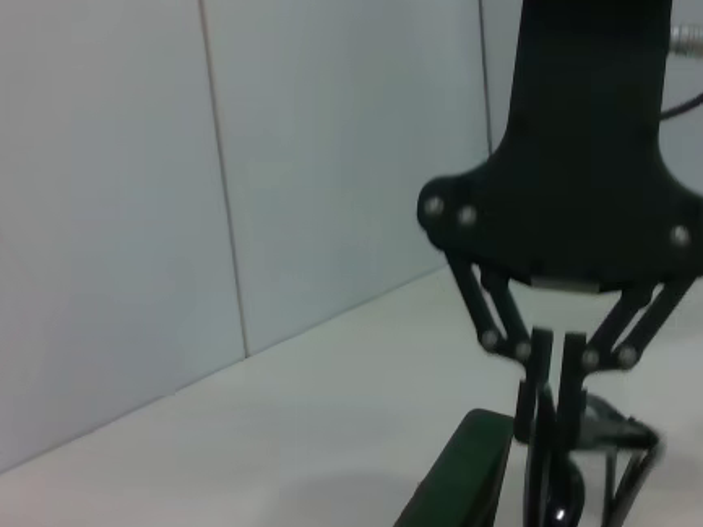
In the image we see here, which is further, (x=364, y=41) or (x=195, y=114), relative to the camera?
(x=364, y=41)

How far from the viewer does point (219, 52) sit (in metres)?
0.65

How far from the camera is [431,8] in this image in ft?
2.87

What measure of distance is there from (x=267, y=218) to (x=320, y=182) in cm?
6.9

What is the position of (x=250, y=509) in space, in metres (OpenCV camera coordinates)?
(-0.048, 0.117, 0.470)

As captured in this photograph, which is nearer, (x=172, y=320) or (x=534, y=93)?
(x=534, y=93)

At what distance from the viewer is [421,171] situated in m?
0.88

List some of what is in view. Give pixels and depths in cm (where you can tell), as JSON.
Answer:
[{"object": "case", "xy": [435, 516]}, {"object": "glasses", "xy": [621, 464]}, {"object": "grey wall", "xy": [60, 167], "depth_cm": 55.5}]

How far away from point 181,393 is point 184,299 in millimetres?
61

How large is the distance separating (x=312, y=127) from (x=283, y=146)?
3.9 centimetres

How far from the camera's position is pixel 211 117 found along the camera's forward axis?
65.3cm

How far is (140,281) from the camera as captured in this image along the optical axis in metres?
0.61

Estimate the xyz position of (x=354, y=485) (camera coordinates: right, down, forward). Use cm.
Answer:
(0.2, 10.9, 48.2)

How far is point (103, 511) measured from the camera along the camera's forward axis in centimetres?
48.4

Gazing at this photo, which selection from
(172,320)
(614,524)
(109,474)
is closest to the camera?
(614,524)

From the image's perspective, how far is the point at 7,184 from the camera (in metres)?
0.53

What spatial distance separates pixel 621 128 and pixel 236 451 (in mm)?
316

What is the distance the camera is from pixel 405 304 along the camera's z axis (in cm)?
80.8
